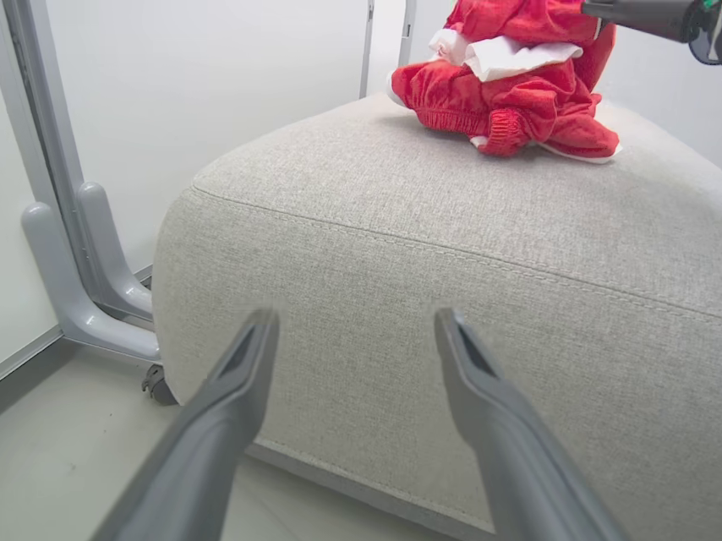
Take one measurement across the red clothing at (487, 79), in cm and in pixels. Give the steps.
True size: about 17.6 cm
Edge pixels: (392, 79), (597, 79)
Apparent size = 597 - 392 = 205 px
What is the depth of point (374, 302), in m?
0.273
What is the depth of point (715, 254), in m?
0.250
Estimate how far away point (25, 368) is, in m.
0.574
